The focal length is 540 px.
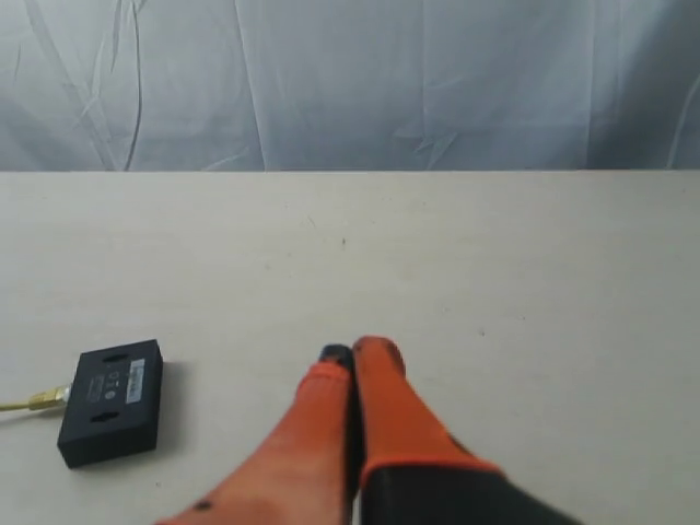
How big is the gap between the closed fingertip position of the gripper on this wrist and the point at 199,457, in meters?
0.259

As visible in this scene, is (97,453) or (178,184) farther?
(178,184)

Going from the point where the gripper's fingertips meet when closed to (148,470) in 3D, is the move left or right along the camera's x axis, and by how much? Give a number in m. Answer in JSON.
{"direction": "left", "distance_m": 0.124}

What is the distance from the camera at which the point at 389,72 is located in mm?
753

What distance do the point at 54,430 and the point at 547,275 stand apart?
40.6cm

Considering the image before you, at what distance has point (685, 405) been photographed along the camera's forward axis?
1.158 ft

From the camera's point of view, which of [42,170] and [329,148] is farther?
[42,170]

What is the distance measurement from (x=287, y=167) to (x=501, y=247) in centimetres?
42.8

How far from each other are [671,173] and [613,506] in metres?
0.485

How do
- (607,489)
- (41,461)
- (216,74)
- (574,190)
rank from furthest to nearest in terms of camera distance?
(216,74) → (574,190) → (41,461) → (607,489)

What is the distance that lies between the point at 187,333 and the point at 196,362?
0.130 ft

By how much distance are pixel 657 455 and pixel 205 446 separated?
0.276 metres

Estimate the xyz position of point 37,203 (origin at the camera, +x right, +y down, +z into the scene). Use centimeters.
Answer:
(-38.9, -4.5, 68.1)

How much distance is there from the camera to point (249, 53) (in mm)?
773

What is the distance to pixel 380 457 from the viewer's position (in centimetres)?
7.4

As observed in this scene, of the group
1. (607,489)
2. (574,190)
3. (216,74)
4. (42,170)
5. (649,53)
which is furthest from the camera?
(42,170)

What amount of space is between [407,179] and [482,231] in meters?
0.156

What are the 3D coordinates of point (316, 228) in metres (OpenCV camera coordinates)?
(-0.035, -0.013, 0.589)

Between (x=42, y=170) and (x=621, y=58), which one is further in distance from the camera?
(x=42, y=170)

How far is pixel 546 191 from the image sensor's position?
0.632m

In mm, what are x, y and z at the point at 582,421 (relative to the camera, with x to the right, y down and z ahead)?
(149, 116, 347)

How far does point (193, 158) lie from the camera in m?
0.882

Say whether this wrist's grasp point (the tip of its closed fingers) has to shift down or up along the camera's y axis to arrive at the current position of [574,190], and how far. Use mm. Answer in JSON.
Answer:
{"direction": "up", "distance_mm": 90}

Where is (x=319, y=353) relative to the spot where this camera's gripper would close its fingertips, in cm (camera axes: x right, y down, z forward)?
(-2.3, 5.4, 29.2)

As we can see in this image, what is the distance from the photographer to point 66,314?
1.567 feet

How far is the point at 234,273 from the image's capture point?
519mm

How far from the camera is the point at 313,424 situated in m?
0.083
